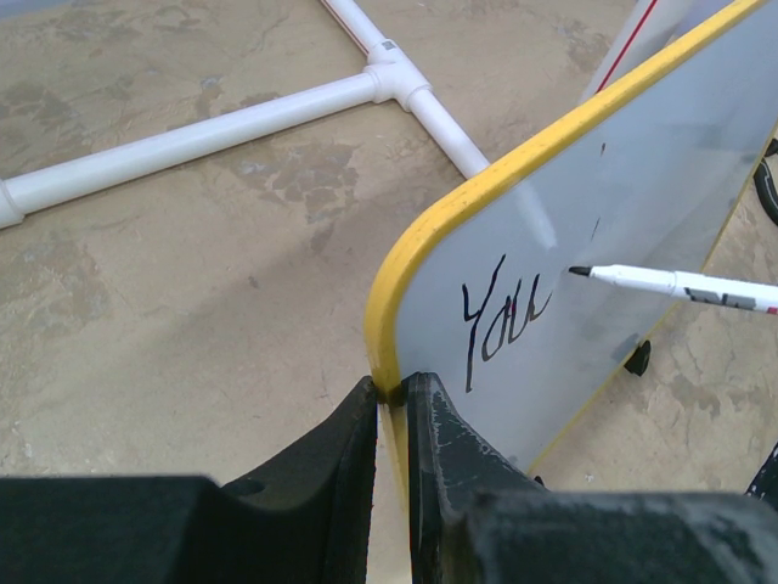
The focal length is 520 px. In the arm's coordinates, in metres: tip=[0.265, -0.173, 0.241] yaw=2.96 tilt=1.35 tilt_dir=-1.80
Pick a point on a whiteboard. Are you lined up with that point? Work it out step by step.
Whiteboard: at (648, 183)
Where the gripper would land if lowered vertically: (401, 382)
Error right in the image ≈ 0.095 m
Error up in the image ≈ 0.086 m
Image right, in the arm's axes = (cos(yaw), sin(yaw)) = (cos(2.96), sin(2.96)) = (-0.984, 0.181)
Image up, in the arm's axes = (-sin(yaw), cos(yaw)) = (-0.181, -0.984)
Move = error right * image right + error up * image up = 0.095 * (-0.984, 0.181) + 0.086 * (-0.181, -0.984) = (-0.109, -0.067) m
Target = tip + move = (0.265, -0.173) + (-0.109, -0.067) = (0.156, -0.240) m
Length of the move = sqrt((-0.109)^2 + (-0.067)^2) = 0.128 m
Lined up (within 0.02 m)? 0.128 >= 0.02, so no
